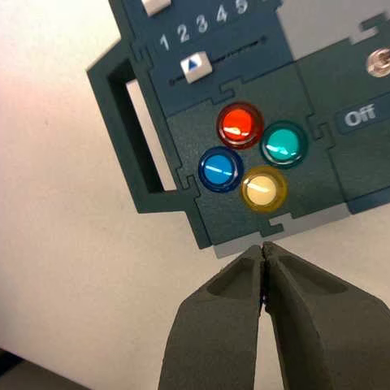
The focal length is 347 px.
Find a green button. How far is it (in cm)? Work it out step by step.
Position in the image: (283, 144)
Edges: (260, 145), (306, 145)
Apparent span = 306 − 260 = 46 px
Physical span ≈ 3.1 cm
Depth = focal length × physical span ÷ apparent span = 347 × 3.1 ÷ 46 = 23.4 cm
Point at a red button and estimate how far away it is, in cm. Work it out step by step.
Position in the image: (239, 123)
Edges: (216, 126), (263, 126)
Apparent span = 263 − 216 = 47 px
Physical span ≈ 3.2 cm
Depth = focal length × physical span ÷ apparent span = 347 × 3.2 ÷ 47 = 23.6 cm
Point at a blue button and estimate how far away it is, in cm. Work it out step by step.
Position in the image: (219, 170)
Edges: (213, 191), (227, 147)
Apparent span = √((227 − 213)² + (191 − 147)²) = 46 px
Physical span ≈ 3.2 cm
Depth = focal length × physical span ÷ apparent span = 347 × 3.2 ÷ 46 = 24.1 cm
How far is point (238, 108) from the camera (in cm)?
23.4
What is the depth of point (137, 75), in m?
0.251
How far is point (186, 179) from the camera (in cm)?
25.0
